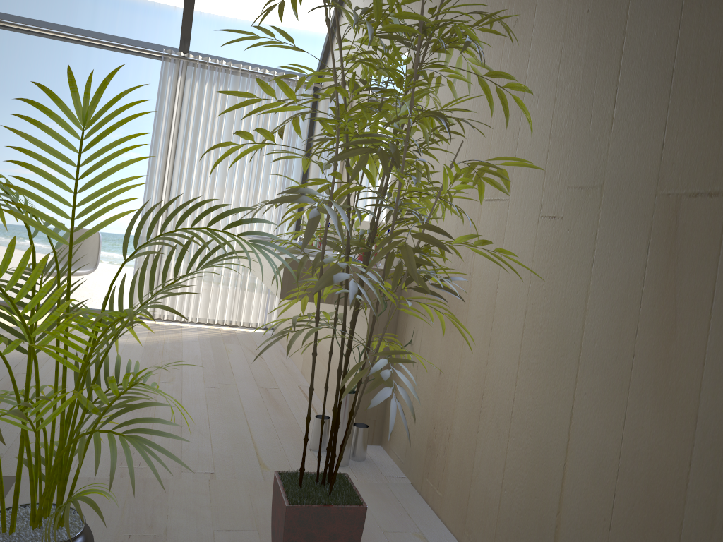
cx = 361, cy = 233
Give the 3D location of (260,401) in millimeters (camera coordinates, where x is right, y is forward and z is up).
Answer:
(-512, 3158, -851)

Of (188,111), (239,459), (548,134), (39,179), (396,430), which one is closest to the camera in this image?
(548,134)

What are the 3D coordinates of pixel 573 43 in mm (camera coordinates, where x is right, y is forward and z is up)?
(582, 1714, 522)

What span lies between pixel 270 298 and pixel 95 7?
38.7 feet

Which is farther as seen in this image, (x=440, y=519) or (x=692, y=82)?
(x=440, y=519)

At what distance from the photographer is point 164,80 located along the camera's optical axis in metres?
4.80

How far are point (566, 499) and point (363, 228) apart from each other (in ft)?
6.93

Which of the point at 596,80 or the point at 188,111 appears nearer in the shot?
the point at 596,80

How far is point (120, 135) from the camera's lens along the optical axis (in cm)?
1440

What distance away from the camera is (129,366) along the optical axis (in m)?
1.53

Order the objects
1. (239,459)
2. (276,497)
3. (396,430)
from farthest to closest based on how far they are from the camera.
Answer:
(396,430)
(239,459)
(276,497)

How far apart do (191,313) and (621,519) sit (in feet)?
13.4

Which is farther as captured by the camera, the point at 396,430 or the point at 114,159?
the point at 114,159

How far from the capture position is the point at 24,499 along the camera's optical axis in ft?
6.10

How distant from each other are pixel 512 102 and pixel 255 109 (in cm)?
91

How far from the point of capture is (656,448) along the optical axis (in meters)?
1.25

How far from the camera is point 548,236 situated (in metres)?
1.71

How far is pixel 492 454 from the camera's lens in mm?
1844

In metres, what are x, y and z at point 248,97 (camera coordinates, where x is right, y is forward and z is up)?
(-0.26, 1.42, 0.31)

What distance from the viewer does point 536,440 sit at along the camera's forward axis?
1.64m

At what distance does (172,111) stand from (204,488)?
11.1 ft

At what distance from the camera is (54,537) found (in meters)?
1.19

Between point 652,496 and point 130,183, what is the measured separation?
14.6 meters
